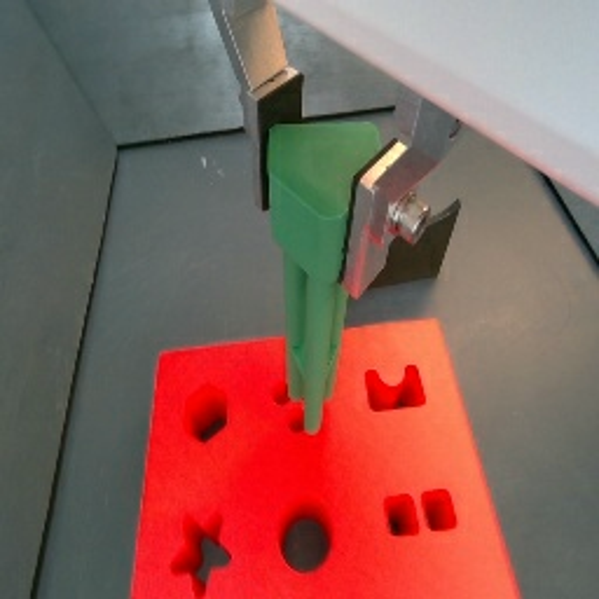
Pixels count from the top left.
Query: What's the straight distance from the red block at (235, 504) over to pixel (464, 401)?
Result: Around 211 mm, point to point.
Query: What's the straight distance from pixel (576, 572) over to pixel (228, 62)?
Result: Around 528 mm, point to point.
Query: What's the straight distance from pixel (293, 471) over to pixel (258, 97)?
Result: Around 189 mm, point to point.
